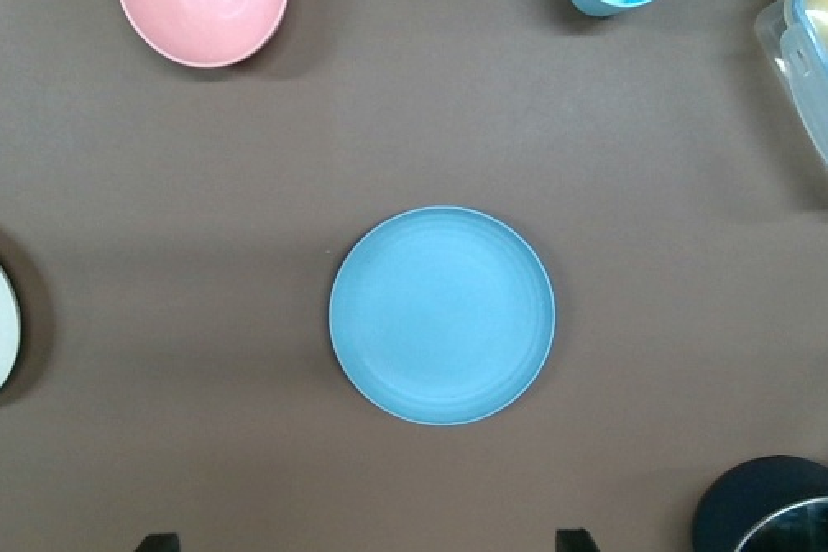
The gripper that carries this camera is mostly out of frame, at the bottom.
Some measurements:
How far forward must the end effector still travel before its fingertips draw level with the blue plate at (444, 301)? 16.3 in from the fingertips.
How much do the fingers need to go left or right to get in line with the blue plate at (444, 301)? About 1.7 in to the right, I think.
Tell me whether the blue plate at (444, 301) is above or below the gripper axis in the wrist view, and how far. Looks like 0.7 in up.
